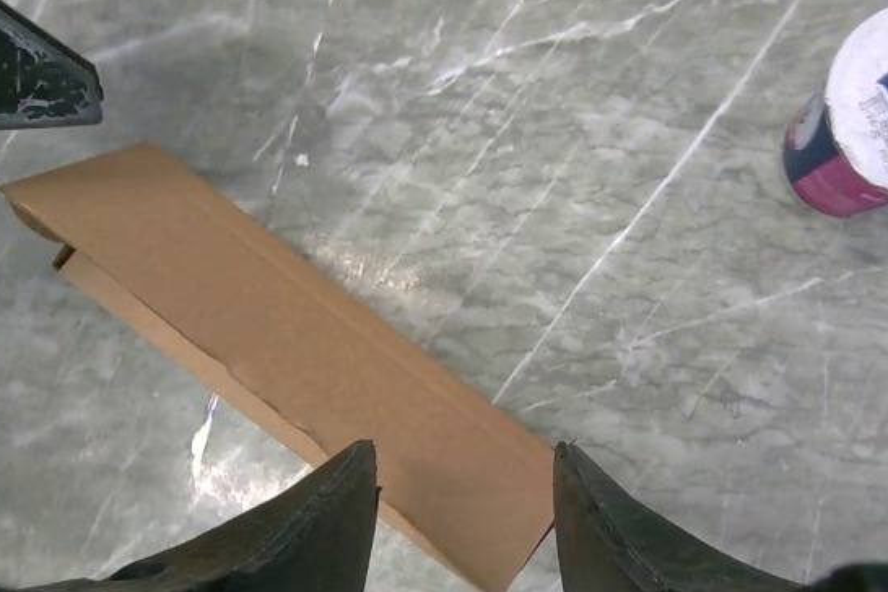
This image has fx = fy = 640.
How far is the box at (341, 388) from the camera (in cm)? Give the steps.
Physical size ~ 17.5 cm
Edges: (57, 169), (540, 541)
Apparent size = sqrt((540 - 57)**2 + (541 - 169)**2) = 610 px
Depth = focal length * physical size / apparent size = 640 * 17.5 / 610 = 18.4 cm
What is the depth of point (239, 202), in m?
0.299
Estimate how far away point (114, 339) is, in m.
0.299
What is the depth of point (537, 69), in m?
0.298
